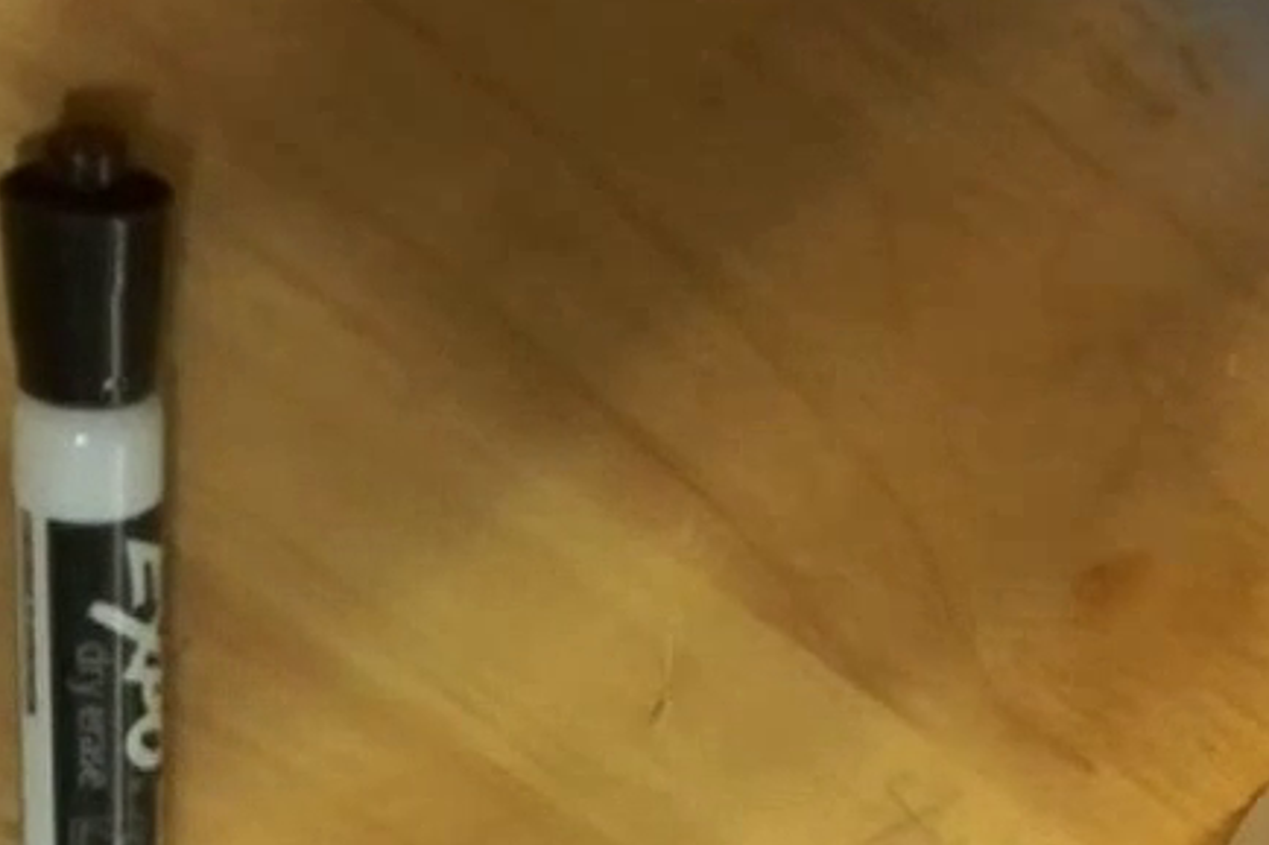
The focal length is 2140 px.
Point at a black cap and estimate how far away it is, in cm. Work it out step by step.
Position in the image: (80, 203)
Endpoints: (86, 127), (86, 407)
Apparent span = 407 − 127 = 280 px
Actual span ≈ 2.9 cm
Distance = focal length × actual span ÷ apparent span = 2140 × 2.9 ÷ 280 = 22.2 cm
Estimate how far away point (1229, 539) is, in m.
0.293
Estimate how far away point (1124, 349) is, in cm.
27.5
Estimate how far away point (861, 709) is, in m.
0.297
